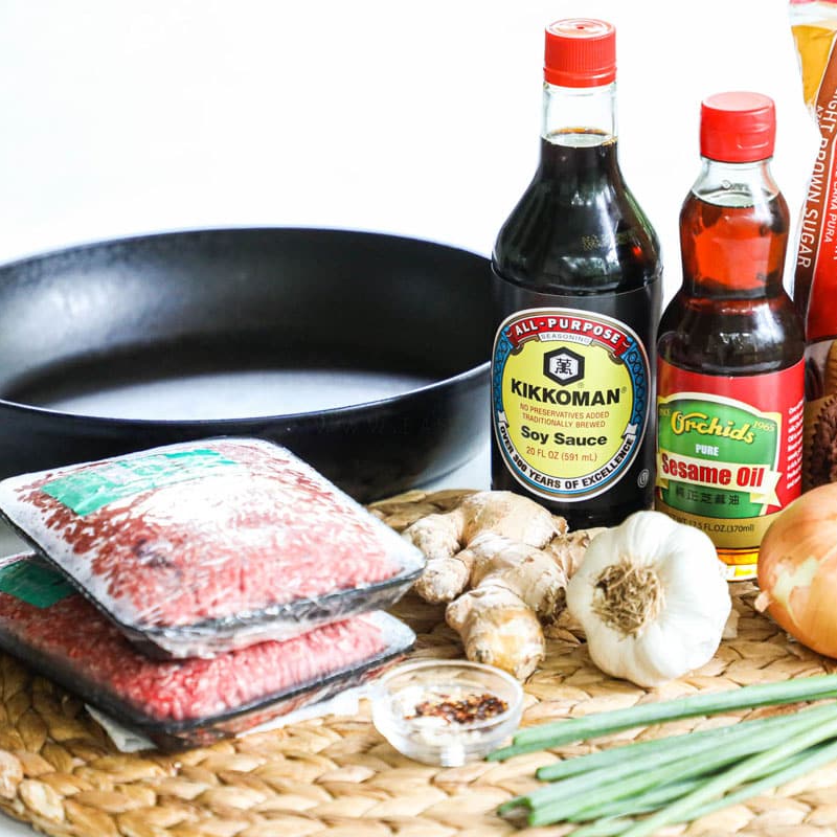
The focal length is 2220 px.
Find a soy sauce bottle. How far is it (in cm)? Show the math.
Pixel: (574, 306)
Endpoints: (574, 527), (579, 19)
Apparent span = √((579 - 574)² + (527 - 19)²) = 508 px
True span ≈ 23.2 cm
Depth = focal length × true span / apparent span = 2220 × 23.2 / 508 = 101.4 cm
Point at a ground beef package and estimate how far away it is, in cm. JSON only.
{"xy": [159, 684], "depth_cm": 88.0}
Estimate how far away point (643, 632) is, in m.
0.94
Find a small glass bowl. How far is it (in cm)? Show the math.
Pixel: (439, 729)
Endpoints: (371, 709), (521, 710)
Apparent span = √((521 - 371)² + (710 - 709)²) = 150 px
True span ≈ 6.1 cm
Depth = focal length × true span / apparent span = 2220 × 6.1 / 150 = 90.3 cm
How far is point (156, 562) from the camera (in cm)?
88.6
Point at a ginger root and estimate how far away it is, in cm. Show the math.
Pixel: (466, 529)
Endpoints: (414, 583), (541, 505)
Apparent span = √((541 - 414)² + (583 - 505)²) = 149 px
True span ≈ 6.8 cm
Depth = focal length × true span / apparent span = 2220 × 6.8 / 149 = 101.3 cm
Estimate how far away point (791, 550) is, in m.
0.95
